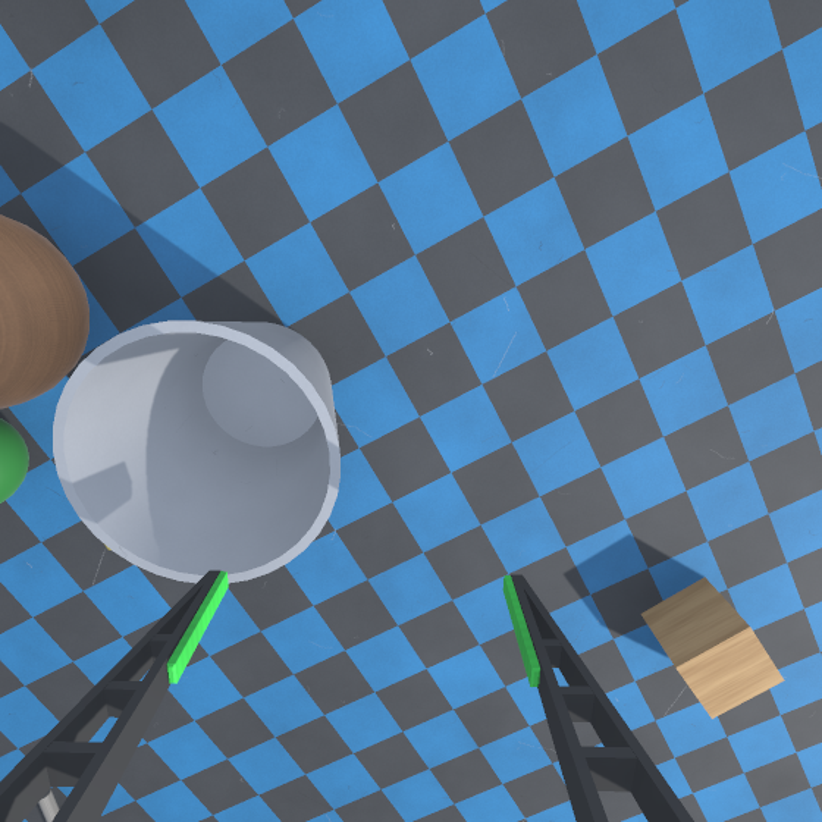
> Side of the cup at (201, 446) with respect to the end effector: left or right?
left
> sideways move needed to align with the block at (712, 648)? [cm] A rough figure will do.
right 14 centimetres
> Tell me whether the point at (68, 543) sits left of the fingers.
yes
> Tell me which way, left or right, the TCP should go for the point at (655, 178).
right
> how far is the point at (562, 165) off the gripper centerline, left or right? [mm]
right 70 millimetres
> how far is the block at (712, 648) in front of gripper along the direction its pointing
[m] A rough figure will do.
about 0.06 metres
